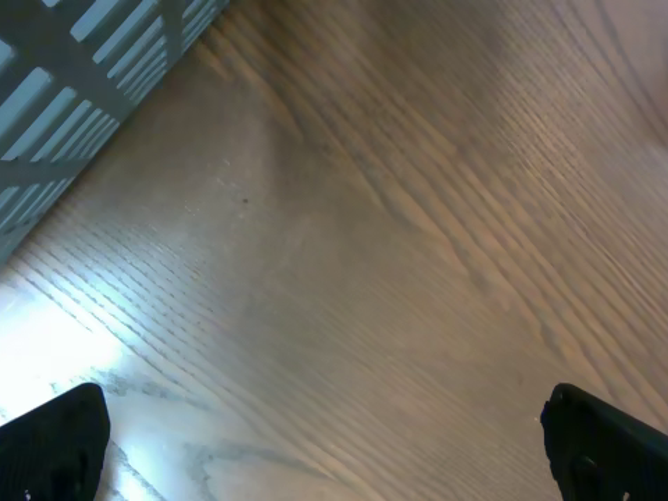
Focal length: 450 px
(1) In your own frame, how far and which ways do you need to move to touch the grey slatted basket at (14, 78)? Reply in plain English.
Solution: To get to the grey slatted basket: 7.5 cm left, 6.2 cm up and 4.7 cm forward.
